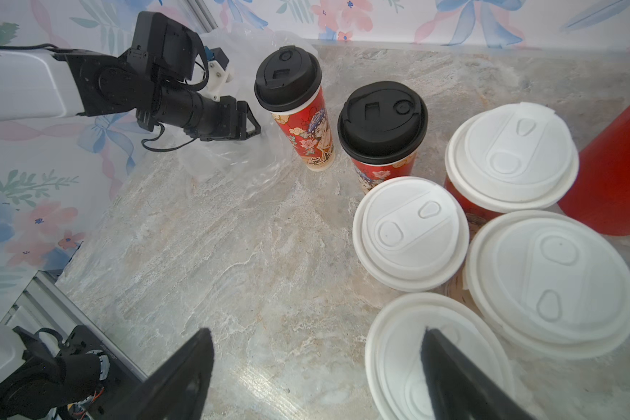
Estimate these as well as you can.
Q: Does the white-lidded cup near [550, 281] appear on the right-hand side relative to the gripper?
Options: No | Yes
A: Yes
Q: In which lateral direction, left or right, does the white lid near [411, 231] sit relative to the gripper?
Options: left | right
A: right
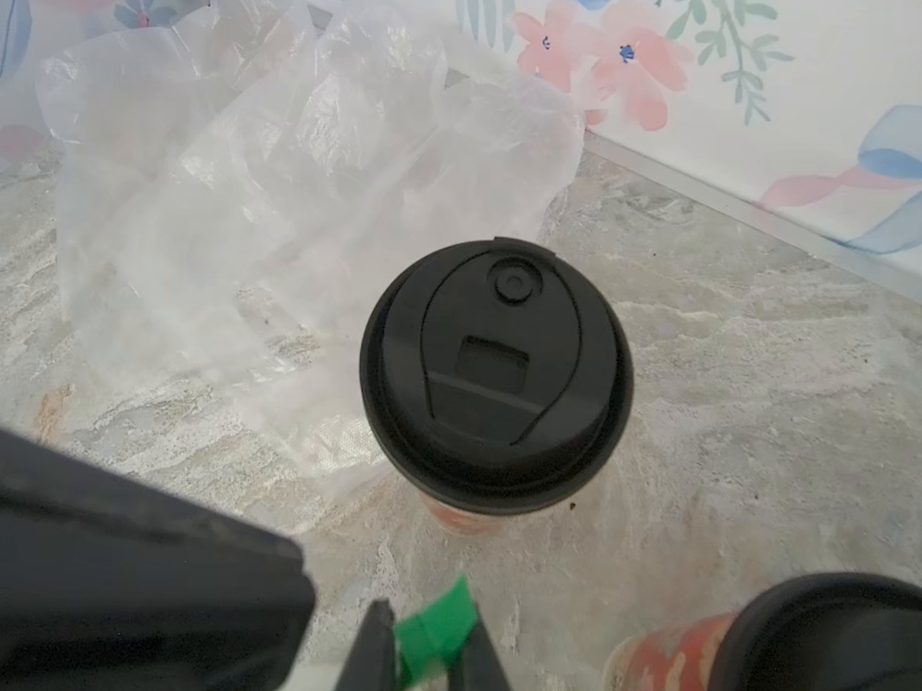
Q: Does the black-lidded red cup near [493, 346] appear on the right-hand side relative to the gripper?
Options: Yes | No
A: Yes
